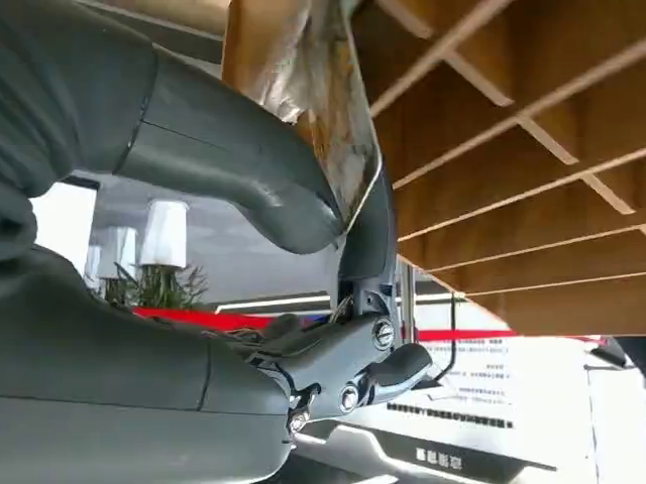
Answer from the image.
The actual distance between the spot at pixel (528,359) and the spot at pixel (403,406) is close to 1.92 m.
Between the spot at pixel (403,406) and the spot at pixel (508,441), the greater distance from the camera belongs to the spot at pixel (403,406).
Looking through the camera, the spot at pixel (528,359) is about 4.95 m away.
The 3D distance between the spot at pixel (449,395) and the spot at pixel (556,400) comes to 1.30 m.
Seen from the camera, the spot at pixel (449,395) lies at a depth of 5.56 m.
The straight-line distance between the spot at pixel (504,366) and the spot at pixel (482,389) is 0.40 m.
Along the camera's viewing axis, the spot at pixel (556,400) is 4.70 m out.
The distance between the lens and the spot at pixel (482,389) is 5.25 m.
